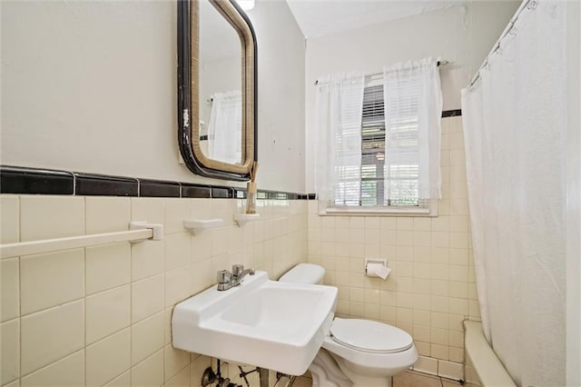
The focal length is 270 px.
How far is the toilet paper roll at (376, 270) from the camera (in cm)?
196.8
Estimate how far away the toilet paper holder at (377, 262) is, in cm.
201.6
